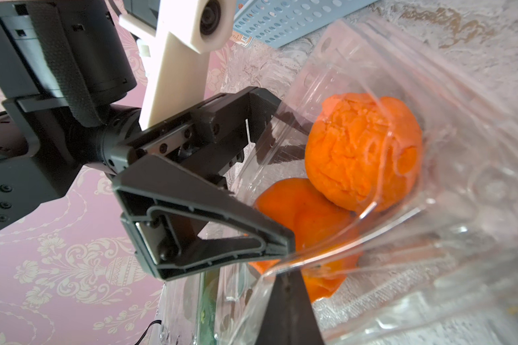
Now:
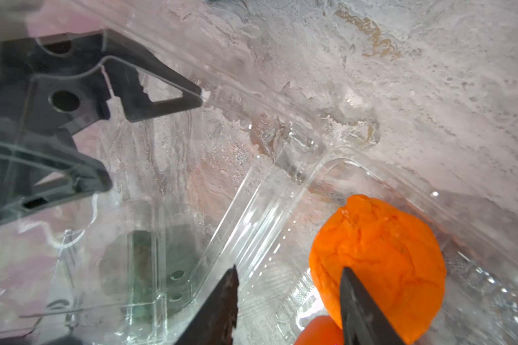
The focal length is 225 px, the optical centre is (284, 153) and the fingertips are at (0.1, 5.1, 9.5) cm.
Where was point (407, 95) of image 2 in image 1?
[514, 77]
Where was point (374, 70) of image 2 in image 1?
[458, 60]
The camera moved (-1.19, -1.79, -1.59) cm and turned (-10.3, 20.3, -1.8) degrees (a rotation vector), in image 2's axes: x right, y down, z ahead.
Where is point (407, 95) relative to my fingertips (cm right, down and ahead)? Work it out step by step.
Match in image 1: (514, 77)
Lens distortion: small
Without the rotation = (514, 77) rotated by (10.3, -20.3, 1.8) degrees = (401, 58)
Shift in y = 58 - 95 = -37 px
Pixels from centre = 58 - 153 = -95 px
Depth = (focal length × move down - pixels from centre × move ahead) / shift = (225 × (-1.79) - (-95) × (-1.59)) / (-37) = (-402.75 - 151.05) / (-37) = -553.8 / (-37) = 15.0 cm
Right of the camera ≈ 8.2 cm
Down from the camera ≈ -3.6 cm
From the fingertips = (right, down, depth) - fingertips = (8.2, -3.6, 15.0) - (0.1, 5.1, 9.5) = (8.1, -8.7, 5.5) cm
Between the fingers? no
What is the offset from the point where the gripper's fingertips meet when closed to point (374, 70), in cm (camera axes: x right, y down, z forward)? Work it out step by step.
Match in image 1: (458, 60)
Lens distortion: small
Without the rotation = (458, 60) rotated by (10.3, -20.3, 1.8) degrees = (366, 35)
Shift in y = 35 - 70 = -35 px
Pixels from centre = 35 - 153 = -118 px
Depth = (focal length × move down - pixels from centre × move ahead) / shift = (225 × (-1.79) - (-118) × (-1.59)) / (-35) = (-402.75 - 187.62) / (-35) = -590.37 / (-35) = 16.9 cm
Right of the camera ≈ 6.7 cm
Down from the camera ≈ -5.8 cm
From the fingertips = (right, down, depth) - fingertips = (6.7, -5.8, 16.9) - (0.1, 5.1, 9.5) = (6.6, -10.9, 7.4) cm
Between the fingers? no
